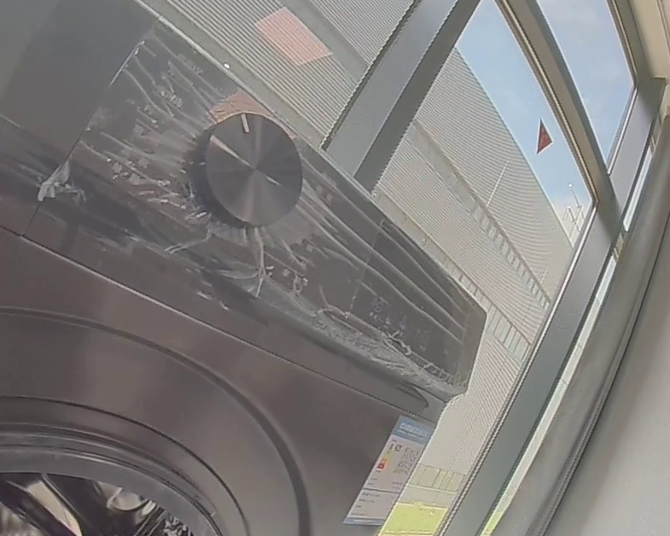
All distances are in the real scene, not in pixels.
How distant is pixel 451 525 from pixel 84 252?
212.5 centimetres

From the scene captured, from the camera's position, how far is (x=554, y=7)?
1480 millimetres

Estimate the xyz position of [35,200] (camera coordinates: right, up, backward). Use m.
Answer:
(-0.130, 0.033, -0.173)

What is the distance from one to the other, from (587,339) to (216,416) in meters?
2.246

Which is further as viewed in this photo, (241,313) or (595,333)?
(595,333)

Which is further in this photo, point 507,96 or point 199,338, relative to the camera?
point 507,96

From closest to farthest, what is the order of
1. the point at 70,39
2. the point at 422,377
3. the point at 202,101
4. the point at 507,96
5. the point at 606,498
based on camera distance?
the point at 70,39, the point at 202,101, the point at 422,377, the point at 507,96, the point at 606,498

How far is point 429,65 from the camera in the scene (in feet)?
3.327

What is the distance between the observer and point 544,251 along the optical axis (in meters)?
1.864

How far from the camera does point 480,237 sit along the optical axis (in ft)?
5.016

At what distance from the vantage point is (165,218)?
0.207 meters

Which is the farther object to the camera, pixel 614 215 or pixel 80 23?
pixel 614 215

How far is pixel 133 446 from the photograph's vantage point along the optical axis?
23.2cm

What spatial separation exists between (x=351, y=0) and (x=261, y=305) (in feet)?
3.562

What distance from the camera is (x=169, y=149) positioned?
0.206 meters

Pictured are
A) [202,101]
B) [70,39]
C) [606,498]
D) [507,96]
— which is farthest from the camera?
[606,498]

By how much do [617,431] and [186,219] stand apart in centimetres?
248.2

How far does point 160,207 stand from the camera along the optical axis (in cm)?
20.4

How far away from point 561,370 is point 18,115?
217.5 centimetres

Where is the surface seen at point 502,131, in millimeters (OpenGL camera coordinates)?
(579, 492, -1485)

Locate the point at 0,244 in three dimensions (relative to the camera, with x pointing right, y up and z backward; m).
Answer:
(-0.146, 0.014, -0.168)

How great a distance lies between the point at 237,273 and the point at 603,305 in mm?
2328

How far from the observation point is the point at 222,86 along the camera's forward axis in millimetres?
225
